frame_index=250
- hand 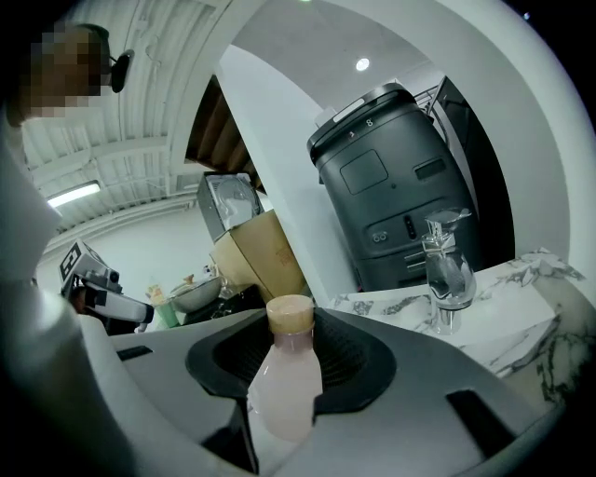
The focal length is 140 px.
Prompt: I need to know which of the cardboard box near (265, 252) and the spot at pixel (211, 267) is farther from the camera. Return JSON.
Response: {"estimate": "spot at pixel (211, 267)"}

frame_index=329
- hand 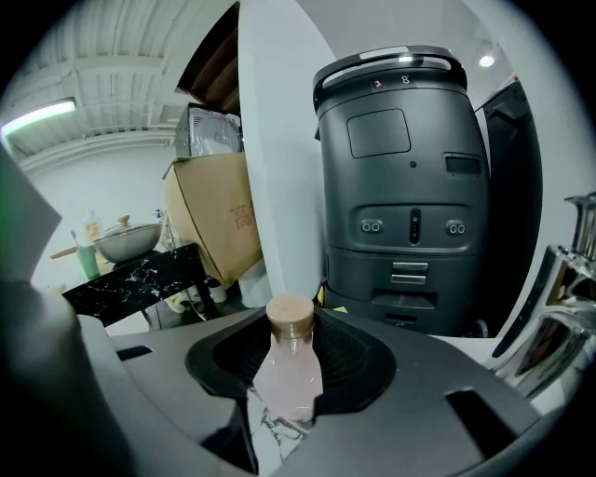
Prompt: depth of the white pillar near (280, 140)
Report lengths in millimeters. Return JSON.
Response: {"estimate_mm": 482}

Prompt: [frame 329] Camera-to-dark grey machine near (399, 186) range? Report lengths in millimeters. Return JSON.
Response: {"estimate_mm": 303}

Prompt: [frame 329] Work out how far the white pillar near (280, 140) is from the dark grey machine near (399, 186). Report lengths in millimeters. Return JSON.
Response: {"estimate_mm": 449}

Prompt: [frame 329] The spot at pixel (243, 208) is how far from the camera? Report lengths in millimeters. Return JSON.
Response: {"estimate_mm": 517}

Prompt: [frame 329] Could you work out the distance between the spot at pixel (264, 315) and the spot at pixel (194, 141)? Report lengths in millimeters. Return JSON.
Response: {"estimate_mm": 1438}

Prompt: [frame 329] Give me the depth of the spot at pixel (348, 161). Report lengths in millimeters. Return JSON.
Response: {"estimate_mm": 364}

